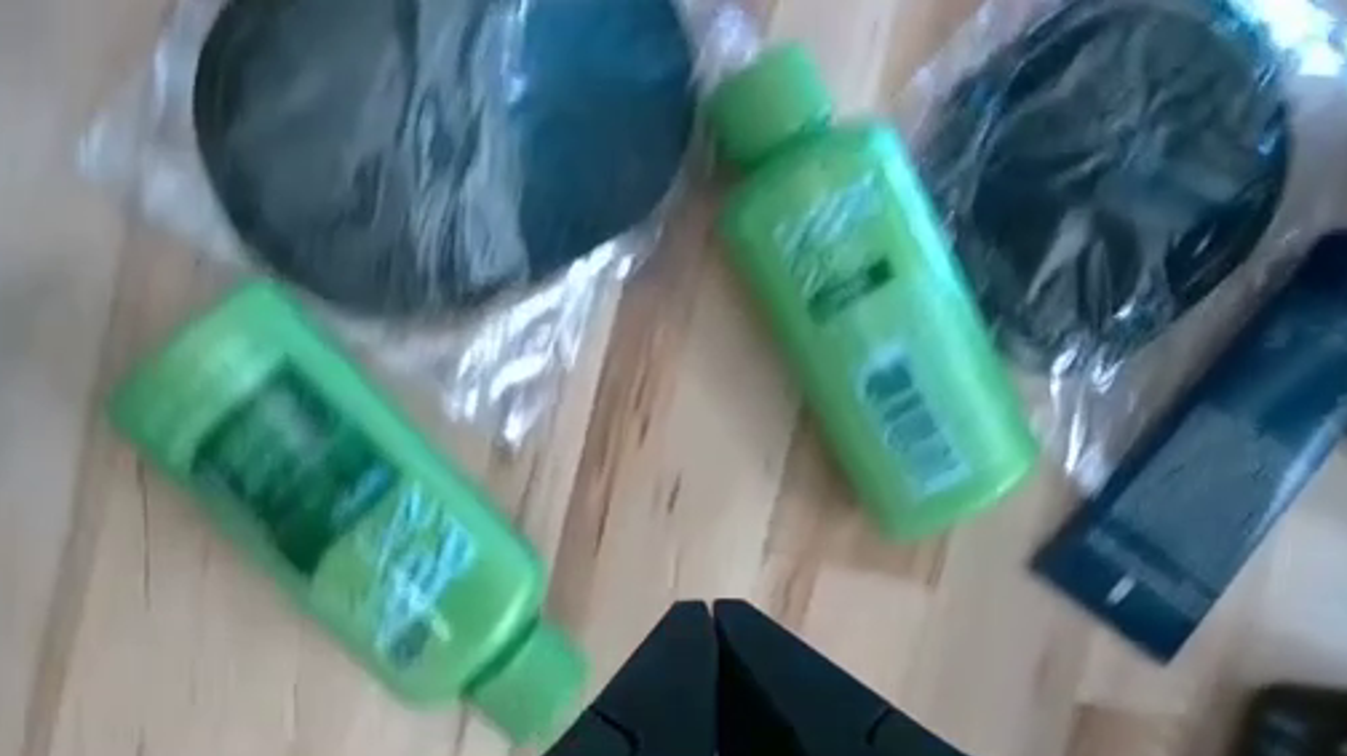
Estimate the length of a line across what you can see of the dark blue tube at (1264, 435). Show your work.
Actual size ~ 3.6 cm
Endpoints: (1195, 380), (1314, 475)
Size in pixels = sqrt((1314 - 1195)**2 + (475 - 380)**2) = 152 px
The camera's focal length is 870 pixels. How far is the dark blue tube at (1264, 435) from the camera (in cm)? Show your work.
Depth = focal length * actual size / size in pixels = 870 * 3.6 / 152 = 20.6 cm
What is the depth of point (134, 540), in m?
0.17
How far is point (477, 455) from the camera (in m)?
0.18
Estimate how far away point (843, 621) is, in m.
0.20
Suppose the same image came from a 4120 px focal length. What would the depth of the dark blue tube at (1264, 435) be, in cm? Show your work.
Depth = focal length * actual size / size in pixels = 4120 * 3.6 / 152 = 97.6 cm
